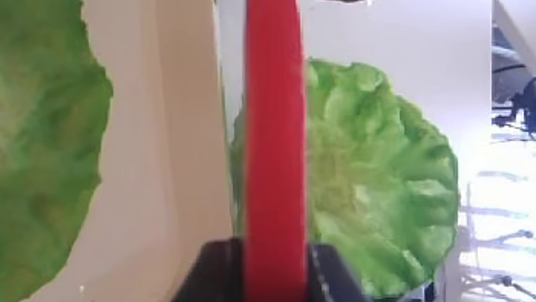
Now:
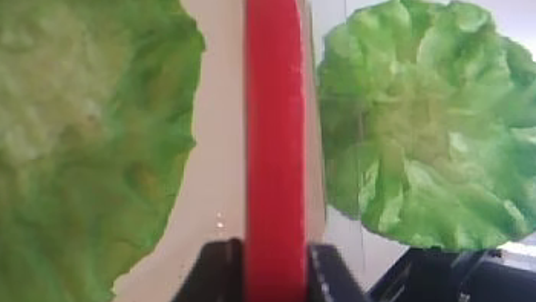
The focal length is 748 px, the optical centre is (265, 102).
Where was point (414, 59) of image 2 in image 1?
[321, 116]
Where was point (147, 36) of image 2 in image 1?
[56, 79]
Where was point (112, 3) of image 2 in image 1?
[24, 50]
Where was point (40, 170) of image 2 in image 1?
out of view
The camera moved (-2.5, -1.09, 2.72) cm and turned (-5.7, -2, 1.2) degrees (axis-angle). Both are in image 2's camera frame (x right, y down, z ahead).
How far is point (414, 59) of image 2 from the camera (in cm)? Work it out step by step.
Same point in image 1: (321, 116)
Lens distortion: small
Corrected for the turn = (321, 116) rotated by (5.7, 2, -1.2) degrees = (347, 40)
Disparity in x = 347 - 414 = -67 px
Pixels from centre = 347 - 265 = 82 px
Depth = (focal length × move right - pixels from centre × move ahead) / disparity = (748 × (-2.5) - 82 × 2.72) / (-67) = (-1870 - 223.04) / (-67) = -2093.04 / (-67) = 31.2 cm
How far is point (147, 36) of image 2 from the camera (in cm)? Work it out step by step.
Same point in image 1: (56, 79)
Lens distortion: small
Corrected for the turn = (56, 79) rotated by (5.7, 2, -1.2) degrees = (81, 9)
Disparity in x = 81 - 147 = -66 px
Pixels from centre = 81 - 265 = -184 px
Depth = (focal length × move right - pixels from centre × move ahead) / disparity = (748 × (-2.5) - (-184) × 2.72) / (-66) = (-1870 - (-500.48)) / (-66) = -1369.52 / (-66) = 20.8 cm
